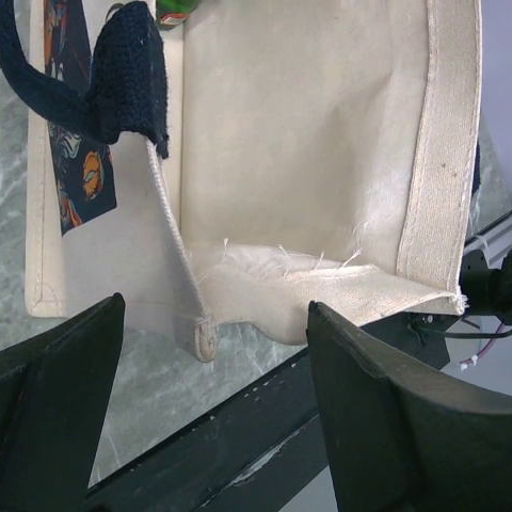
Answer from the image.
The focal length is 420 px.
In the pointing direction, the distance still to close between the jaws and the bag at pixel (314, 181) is 13.7 centimeters.
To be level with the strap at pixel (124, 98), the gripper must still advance 2.3 centimeters.
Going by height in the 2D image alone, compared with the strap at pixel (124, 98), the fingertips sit lower.
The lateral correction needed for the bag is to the right.
